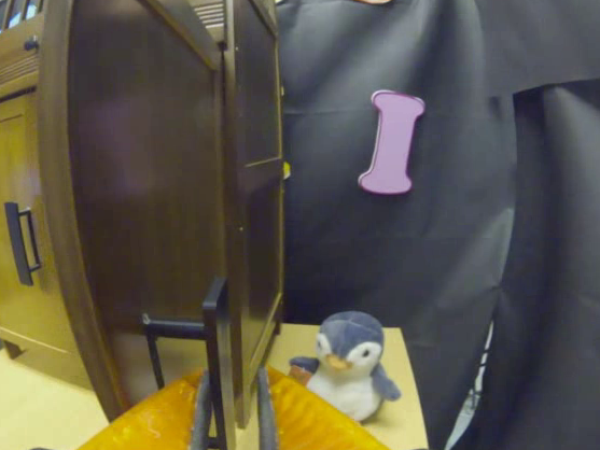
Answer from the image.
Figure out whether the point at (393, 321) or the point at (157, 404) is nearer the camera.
The point at (157, 404)

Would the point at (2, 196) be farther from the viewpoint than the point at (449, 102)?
No

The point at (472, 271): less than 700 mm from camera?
No

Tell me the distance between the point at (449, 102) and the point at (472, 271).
554 mm

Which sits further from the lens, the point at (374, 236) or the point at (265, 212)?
The point at (374, 236)

